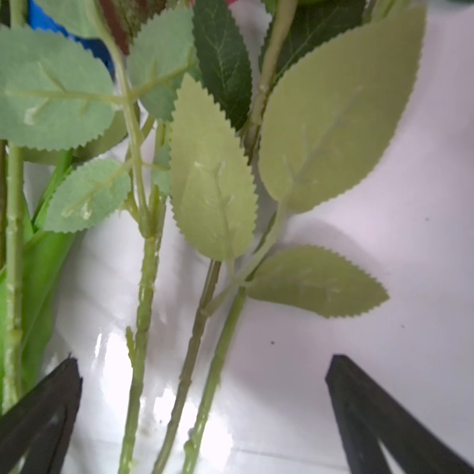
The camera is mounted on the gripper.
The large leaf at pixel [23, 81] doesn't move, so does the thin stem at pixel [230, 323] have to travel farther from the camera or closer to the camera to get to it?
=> closer
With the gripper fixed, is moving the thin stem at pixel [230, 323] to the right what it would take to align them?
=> nope
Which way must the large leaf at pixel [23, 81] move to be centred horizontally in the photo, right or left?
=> right
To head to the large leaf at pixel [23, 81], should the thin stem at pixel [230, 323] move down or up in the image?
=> up
